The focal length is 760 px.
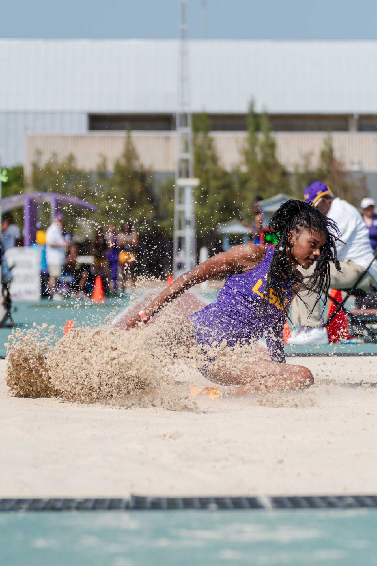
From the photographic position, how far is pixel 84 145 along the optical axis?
49.5m

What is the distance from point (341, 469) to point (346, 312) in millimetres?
5357

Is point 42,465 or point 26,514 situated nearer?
point 26,514

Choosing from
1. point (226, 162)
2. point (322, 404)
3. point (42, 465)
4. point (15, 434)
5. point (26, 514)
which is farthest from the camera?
point (226, 162)

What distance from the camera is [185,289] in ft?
17.7

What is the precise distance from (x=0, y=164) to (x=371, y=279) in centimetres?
4541

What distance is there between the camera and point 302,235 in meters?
5.18

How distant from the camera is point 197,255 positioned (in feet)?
136

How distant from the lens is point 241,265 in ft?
18.2

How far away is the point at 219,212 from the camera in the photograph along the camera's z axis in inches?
1826

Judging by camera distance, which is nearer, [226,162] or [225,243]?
[225,243]

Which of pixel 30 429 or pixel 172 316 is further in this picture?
pixel 172 316

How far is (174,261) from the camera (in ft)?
118

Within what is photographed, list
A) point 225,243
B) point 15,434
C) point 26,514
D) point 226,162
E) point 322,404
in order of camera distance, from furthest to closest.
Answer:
point 226,162
point 225,243
point 322,404
point 15,434
point 26,514

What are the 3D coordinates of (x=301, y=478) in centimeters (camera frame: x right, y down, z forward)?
(50, 87, 338)

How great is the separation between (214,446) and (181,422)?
0.69 metres

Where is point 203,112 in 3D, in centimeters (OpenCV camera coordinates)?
(98, -1114, 4950)

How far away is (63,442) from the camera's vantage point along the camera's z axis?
399cm

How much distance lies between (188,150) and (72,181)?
7503 mm

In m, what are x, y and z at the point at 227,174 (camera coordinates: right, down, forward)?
(2.47, -6.81, 47.66)

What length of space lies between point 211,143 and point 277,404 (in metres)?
44.4

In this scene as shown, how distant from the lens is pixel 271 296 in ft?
17.6

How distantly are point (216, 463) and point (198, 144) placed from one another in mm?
45468
